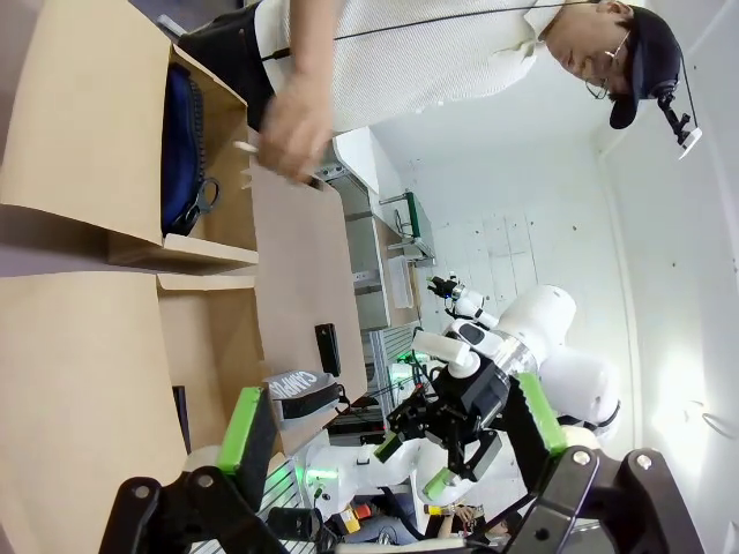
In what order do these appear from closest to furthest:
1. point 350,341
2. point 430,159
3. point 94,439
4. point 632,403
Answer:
point 94,439 → point 350,341 → point 632,403 → point 430,159

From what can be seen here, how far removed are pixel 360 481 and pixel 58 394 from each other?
91.7 cm

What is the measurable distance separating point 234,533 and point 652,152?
2.976 metres

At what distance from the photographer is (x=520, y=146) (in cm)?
326.5

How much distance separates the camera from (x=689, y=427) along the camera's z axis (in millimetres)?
1957

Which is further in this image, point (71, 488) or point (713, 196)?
point (713, 196)

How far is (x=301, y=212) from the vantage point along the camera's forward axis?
928 mm

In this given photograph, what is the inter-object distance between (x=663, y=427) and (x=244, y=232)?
10.017ft

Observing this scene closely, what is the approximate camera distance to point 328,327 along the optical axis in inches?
36.55

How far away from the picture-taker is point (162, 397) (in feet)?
1.059

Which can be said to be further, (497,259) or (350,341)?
(497,259)

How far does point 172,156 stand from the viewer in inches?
15.42

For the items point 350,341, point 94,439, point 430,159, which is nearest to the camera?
point 94,439

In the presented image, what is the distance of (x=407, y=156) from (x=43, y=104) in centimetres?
342.0

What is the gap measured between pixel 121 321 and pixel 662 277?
2.949 meters

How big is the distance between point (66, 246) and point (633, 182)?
10.563 feet

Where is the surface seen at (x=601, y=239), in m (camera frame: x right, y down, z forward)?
(1.872, -0.353, 3.019)

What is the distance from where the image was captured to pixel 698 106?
1.580 m

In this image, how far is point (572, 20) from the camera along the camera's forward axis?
545 millimetres

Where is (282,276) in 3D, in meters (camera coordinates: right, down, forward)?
(-0.166, -0.013, 0.789)

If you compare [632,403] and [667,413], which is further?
[632,403]

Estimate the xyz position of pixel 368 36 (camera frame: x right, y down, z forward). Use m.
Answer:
(-0.001, -0.411, 0.614)

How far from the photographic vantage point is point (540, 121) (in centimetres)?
289.8
